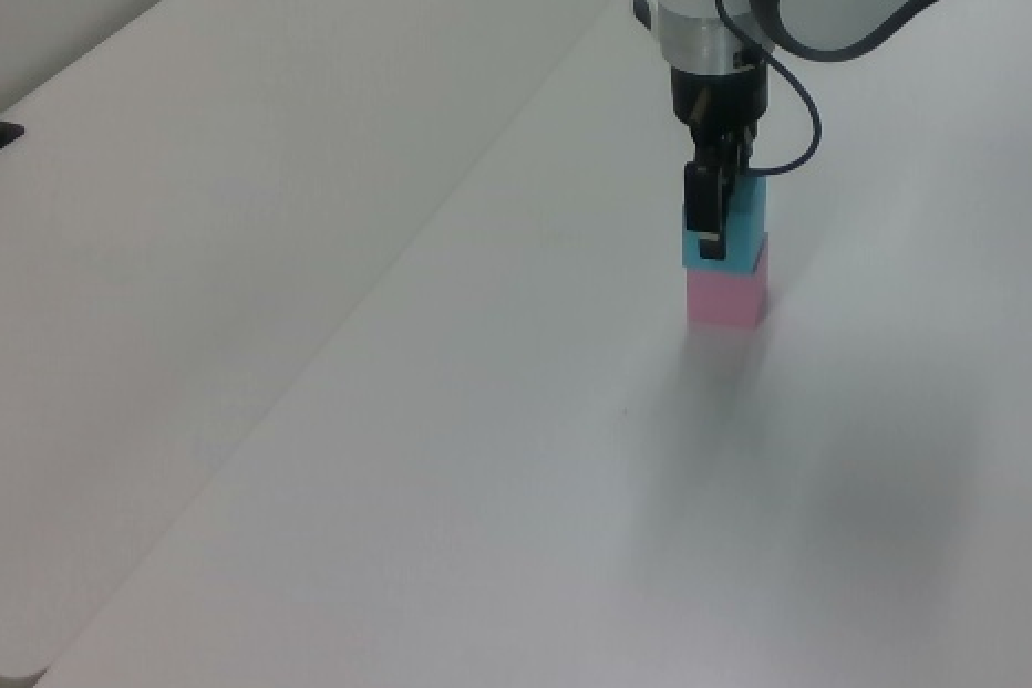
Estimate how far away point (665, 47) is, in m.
1.01
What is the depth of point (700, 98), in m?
1.02
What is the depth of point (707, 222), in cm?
105.1
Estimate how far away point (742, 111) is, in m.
1.02
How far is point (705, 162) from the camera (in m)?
1.03
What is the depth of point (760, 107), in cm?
103.3
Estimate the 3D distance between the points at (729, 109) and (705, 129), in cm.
2.6
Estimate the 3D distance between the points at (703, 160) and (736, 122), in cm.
3.8
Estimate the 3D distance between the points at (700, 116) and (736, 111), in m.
0.03
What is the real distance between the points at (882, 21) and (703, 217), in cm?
25.2
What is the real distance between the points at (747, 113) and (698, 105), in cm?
3.8
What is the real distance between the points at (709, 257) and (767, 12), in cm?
27.1
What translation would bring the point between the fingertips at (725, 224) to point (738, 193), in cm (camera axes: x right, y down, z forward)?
1.4, -2.8, 2.6
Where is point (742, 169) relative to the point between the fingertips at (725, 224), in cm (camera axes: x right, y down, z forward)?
1.6, -4.7, 0.8
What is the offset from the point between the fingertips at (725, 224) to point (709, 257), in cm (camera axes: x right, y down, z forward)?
-1.7, 2.9, -4.1
